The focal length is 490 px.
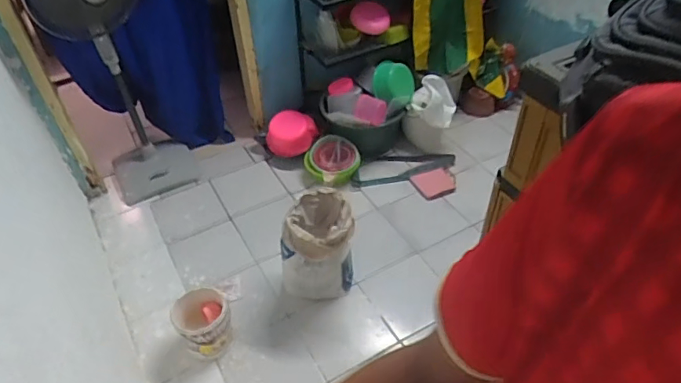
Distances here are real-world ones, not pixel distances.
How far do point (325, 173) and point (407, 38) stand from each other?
2.830ft

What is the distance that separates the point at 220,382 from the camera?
1632 mm

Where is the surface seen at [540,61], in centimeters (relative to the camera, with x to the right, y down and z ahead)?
(32.7, -21.3, 81.0)

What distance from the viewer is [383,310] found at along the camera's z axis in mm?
1933

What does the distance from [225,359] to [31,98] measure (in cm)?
119.6

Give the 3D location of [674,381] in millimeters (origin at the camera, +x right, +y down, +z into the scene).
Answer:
(143, 81, 211)

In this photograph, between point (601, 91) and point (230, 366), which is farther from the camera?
point (230, 366)

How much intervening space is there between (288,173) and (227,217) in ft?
1.247

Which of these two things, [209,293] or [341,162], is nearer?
[209,293]

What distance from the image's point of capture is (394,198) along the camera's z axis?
2290 mm

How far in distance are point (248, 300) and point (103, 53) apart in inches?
45.81

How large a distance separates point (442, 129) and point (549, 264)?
2266 mm

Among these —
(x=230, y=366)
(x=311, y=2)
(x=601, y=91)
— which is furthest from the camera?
(x=311, y=2)

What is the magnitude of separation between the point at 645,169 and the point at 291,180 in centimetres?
220.9

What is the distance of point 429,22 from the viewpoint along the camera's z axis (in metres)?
2.675

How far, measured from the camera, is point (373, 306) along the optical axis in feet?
6.338

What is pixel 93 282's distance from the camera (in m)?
1.875

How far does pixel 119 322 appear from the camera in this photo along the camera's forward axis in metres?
1.813

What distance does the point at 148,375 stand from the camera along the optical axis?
1666 millimetres

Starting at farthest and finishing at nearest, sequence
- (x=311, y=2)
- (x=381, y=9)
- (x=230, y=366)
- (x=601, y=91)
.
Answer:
1. (x=381, y=9)
2. (x=311, y=2)
3. (x=230, y=366)
4. (x=601, y=91)

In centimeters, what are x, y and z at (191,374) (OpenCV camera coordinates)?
(-52.1, 63.9, 172.2)

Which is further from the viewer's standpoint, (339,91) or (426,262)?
(339,91)

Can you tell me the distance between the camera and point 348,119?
2.329 m
